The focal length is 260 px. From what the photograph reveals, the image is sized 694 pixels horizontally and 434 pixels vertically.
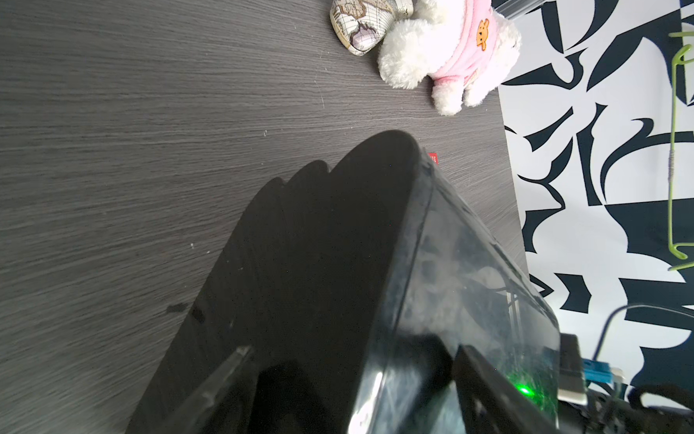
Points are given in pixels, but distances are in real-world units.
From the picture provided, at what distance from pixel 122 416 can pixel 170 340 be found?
46 mm

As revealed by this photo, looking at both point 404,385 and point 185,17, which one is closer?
point 404,385

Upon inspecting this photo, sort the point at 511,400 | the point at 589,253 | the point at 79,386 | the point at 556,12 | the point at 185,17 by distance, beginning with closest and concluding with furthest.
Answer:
the point at 511,400
the point at 79,386
the point at 185,17
the point at 556,12
the point at 589,253

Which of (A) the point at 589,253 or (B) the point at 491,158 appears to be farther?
(A) the point at 589,253

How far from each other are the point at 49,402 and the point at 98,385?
20 millimetres

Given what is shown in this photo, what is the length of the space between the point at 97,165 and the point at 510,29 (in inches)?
21.77

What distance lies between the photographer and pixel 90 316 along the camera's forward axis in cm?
16.5

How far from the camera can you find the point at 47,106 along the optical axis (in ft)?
0.528

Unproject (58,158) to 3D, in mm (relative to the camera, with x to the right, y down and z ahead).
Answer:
(-177, -34, 162)

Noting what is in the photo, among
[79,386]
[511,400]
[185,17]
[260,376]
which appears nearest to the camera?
[511,400]

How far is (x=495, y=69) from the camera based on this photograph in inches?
17.43

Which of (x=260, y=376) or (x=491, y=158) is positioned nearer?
(x=260, y=376)

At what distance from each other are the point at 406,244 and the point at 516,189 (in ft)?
2.593

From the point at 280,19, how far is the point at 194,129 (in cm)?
14.7

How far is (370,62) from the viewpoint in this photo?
349 millimetres

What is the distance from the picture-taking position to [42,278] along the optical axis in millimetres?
154

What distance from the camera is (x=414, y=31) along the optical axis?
317mm

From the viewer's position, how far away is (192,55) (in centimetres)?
21.5

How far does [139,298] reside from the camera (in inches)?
7.14

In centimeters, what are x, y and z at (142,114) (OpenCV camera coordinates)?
(-14.8, -6.9, 19.0)

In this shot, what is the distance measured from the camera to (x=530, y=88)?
65.4 cm

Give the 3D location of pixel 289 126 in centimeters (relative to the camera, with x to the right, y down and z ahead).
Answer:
(-5.9, -8.6, 26.7)

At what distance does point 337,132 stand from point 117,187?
0.205 m
